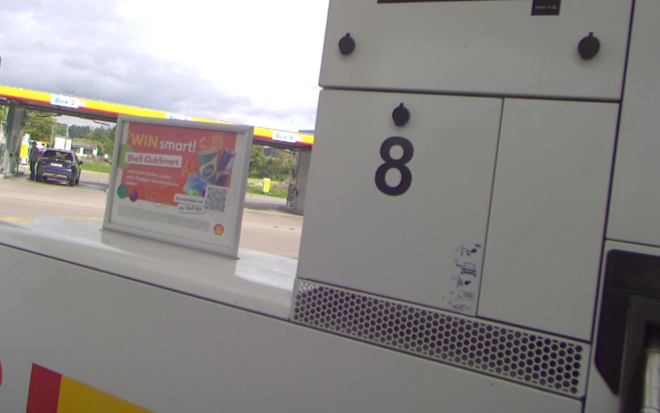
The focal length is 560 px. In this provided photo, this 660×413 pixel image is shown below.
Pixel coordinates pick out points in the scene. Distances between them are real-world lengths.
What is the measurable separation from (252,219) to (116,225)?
866 centimetres

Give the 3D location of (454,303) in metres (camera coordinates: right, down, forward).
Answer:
(2.04, 1.54, 9.90)

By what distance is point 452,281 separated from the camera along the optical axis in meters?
11.5

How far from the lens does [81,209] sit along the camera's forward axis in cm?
1597

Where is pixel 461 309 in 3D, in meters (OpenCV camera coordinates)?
(2.01, 1.54, 9.32)

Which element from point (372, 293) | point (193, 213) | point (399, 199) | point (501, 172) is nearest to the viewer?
point (372, 293)

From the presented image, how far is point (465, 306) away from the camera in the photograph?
31.7 feet

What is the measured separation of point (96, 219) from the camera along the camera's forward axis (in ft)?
47.7

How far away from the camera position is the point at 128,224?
14.5 m

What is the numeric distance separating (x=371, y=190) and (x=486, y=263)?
30.9 ft

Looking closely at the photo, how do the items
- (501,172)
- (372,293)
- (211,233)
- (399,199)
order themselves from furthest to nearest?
(501,172)
(399,199)
(211,233)
(372,293)

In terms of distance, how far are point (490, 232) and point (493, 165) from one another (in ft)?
14.3

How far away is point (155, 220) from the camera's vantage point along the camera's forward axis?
16131 millimetres

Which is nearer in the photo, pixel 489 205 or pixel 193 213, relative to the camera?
pixel 193 213

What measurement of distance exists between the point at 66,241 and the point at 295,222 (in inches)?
541

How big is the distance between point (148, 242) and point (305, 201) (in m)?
16.8

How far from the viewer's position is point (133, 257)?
8710 millimetres

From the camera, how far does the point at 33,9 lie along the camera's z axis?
1.89m

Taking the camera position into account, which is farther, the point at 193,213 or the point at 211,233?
the point at 193,213

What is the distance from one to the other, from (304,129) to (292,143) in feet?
6.50

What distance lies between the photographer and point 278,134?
83.6ft

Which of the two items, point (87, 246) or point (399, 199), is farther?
point (399, 199)

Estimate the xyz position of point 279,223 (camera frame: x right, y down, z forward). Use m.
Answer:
(-2.02, 0.65, 22.19)
